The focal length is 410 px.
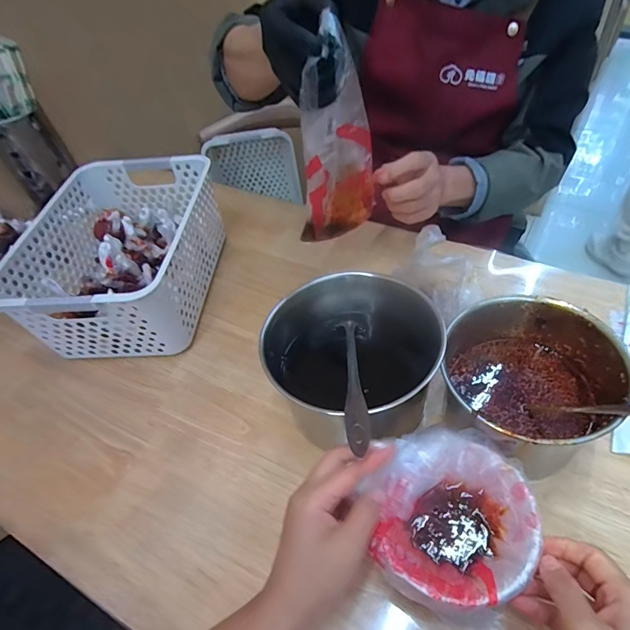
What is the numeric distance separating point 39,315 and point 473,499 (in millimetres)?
484

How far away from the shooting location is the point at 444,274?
1.533 ft

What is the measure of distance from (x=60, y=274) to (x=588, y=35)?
83.0 cm

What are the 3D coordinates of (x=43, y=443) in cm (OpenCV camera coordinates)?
(-30.0, 14.7, 47.2)

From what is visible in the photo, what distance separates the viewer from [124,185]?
680 millimetres

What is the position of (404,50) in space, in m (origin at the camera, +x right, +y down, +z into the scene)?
(0.144, -0.402, 0.673)

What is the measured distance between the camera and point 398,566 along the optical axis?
0.276m

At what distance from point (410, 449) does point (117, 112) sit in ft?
3.317

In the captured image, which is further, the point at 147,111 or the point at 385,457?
the point at 147,111

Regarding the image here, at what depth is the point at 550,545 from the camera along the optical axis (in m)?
0.273

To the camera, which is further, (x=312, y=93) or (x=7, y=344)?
(x=7, y=344)

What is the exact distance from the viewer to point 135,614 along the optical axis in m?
0.334

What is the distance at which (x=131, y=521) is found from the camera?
0.393m

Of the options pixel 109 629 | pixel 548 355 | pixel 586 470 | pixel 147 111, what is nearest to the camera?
pixel 586 470

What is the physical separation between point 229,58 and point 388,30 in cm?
24.4

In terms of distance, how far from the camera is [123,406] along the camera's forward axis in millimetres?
500

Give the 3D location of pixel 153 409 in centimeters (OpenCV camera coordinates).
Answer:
(-18.8, 11.5, 49.3)

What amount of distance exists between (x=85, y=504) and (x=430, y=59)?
75.7 cm

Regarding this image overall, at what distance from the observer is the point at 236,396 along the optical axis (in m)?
0.490

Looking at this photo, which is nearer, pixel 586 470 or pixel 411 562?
pixel 411 562

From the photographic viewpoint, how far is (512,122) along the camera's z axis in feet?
2.305

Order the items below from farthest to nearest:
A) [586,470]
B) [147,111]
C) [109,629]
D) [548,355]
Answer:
1. [147,111]
2. [109,629]
3. [548,355]
4. [586,470]

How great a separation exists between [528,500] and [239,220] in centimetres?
60.4
